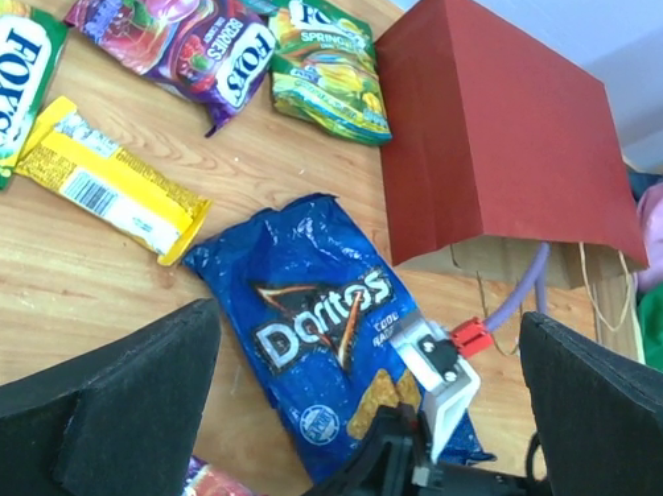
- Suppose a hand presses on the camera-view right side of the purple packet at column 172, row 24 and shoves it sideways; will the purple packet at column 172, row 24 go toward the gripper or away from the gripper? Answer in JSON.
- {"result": "away from the gripper"}
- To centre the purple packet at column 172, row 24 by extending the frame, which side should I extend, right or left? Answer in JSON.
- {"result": "left"}
